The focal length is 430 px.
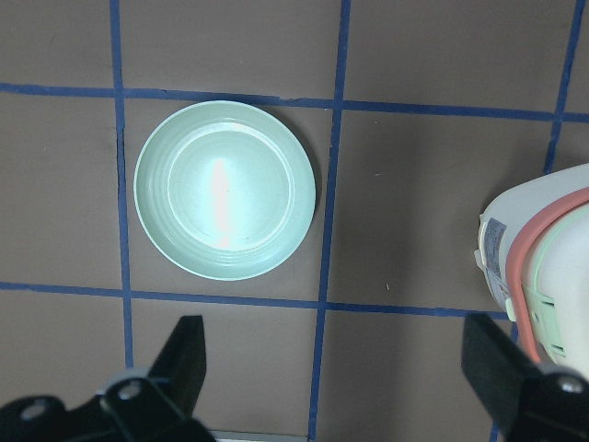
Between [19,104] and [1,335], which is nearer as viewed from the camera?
[19,104]

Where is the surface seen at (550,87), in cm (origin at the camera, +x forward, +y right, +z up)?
(46.5, 27.7, 14.8)

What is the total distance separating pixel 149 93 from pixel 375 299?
0.352m

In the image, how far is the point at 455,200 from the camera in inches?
19.17

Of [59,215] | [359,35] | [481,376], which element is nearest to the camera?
[481,376]

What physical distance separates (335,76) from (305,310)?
273 millimetres

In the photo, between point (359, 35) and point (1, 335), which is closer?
point (359, 35)

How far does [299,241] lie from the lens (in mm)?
493

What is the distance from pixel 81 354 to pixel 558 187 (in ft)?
1.857

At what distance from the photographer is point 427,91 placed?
0.470m

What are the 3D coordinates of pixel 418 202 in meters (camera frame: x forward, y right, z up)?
(0.490, 0.139, 0.024)

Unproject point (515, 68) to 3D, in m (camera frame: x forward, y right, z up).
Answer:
(0.463, 0.238, 0.167)

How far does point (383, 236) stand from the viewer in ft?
1.634

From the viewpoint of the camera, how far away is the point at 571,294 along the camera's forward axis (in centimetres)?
30.6

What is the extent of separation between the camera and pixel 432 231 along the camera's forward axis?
0.495 m

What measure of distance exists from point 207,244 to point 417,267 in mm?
249

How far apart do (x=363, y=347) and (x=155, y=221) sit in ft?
0.951

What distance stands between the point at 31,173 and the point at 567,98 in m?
0.611

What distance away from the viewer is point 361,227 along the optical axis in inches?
19.57

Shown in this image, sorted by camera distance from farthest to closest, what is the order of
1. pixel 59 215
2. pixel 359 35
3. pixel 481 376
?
pixel 59 215 → pixel 359 35 → pixel 481 376

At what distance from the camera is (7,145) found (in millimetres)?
491

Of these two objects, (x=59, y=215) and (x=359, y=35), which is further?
(x=59, y=215)

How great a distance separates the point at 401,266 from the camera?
50.4 cm
